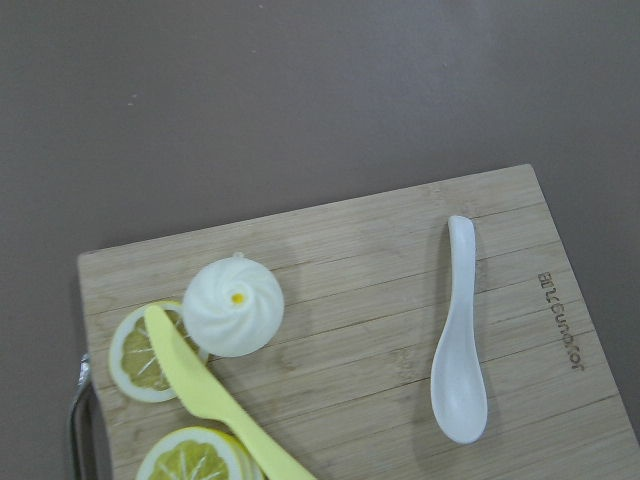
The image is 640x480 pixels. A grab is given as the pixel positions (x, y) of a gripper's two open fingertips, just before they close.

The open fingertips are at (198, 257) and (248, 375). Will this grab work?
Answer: Yes

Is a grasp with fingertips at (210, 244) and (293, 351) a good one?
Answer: Yes

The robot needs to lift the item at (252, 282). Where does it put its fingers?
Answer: [[168, 331], [296, 289]]

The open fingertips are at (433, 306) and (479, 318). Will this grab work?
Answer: Yes

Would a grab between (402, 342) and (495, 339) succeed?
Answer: Yes

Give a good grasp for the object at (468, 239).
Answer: [[420, 319], [482, 321]]

